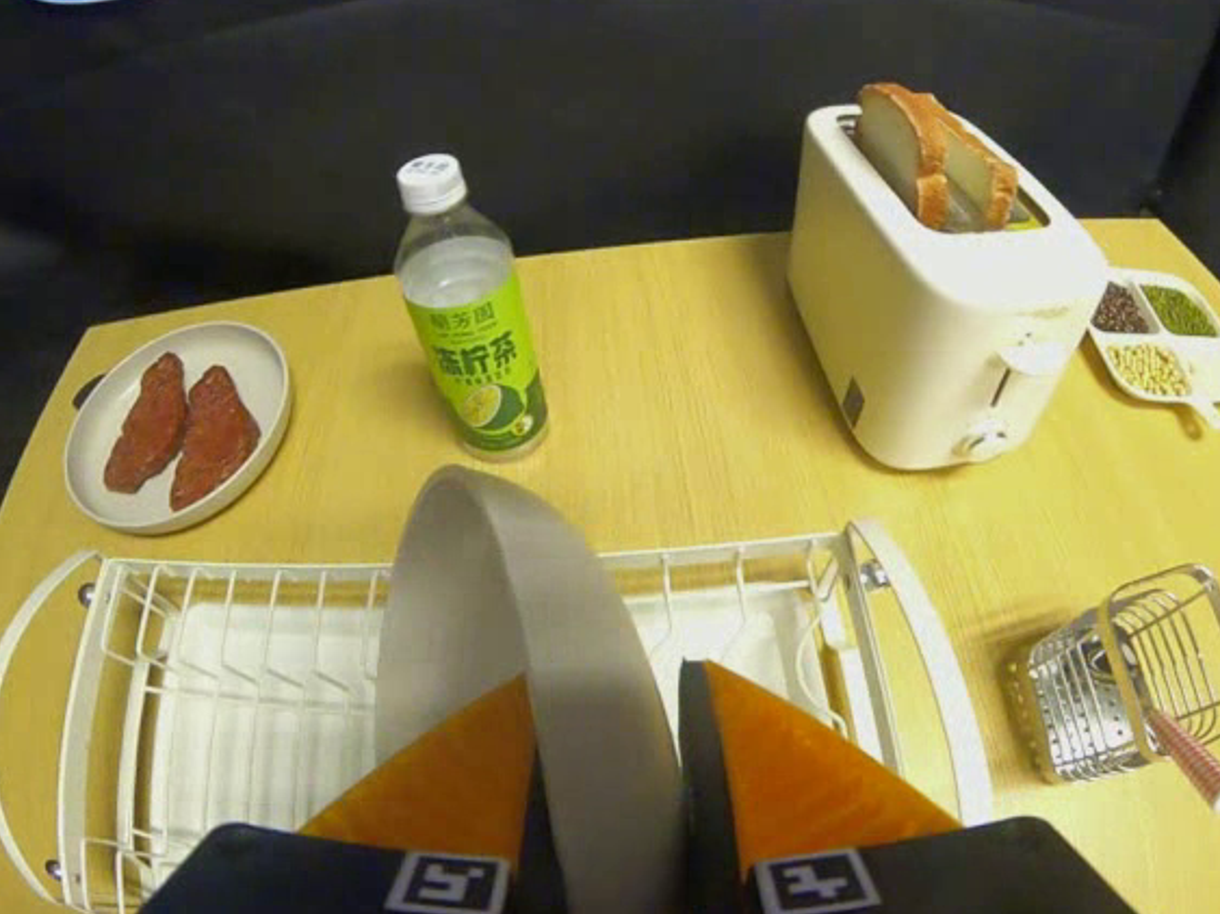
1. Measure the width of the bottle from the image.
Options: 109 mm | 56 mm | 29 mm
56 mm
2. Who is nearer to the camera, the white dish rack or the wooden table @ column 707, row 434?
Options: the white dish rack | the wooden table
the white dish rack
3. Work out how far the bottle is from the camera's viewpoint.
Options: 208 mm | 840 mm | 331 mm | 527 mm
331 mm
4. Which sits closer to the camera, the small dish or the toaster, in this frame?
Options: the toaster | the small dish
the toaster
